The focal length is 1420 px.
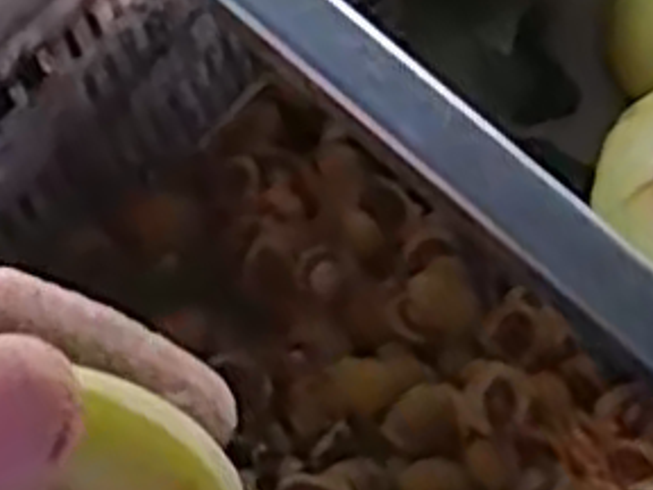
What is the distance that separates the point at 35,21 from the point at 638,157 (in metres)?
0.29

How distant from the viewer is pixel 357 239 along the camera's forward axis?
75.0cm

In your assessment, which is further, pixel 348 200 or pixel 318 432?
pixel 348 200

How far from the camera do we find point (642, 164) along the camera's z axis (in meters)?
0.39

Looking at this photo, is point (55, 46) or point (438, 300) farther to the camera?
point (438, 300)

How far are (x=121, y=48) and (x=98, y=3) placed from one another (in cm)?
4.4

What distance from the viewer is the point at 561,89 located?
429 mm

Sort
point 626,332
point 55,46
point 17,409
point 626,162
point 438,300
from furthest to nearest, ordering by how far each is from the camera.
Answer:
point 438,300
point 55,46
point 626,162
point 626,332
point 17,409

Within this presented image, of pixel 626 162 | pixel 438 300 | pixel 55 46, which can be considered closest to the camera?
pixel 626 162

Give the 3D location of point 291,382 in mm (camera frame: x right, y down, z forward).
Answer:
(-17, 66, 690)

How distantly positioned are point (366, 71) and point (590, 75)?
91 mm

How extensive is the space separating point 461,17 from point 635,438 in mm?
317

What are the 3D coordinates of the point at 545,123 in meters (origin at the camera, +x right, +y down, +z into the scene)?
(0.066, -0.037, 0.427)

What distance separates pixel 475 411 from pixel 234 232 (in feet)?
0.53

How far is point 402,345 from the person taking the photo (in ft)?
2.31

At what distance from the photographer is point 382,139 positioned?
0.37m

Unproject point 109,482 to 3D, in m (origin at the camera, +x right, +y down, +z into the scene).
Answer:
(-0.033, 0.036, 0.221)

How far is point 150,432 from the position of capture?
0.22 metres

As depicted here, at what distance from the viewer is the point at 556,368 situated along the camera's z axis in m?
0.70

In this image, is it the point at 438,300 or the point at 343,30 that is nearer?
the point at 343,30

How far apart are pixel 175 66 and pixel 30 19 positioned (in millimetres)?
136

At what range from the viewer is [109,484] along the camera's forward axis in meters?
0.22

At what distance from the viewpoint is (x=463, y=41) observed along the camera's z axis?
432mm
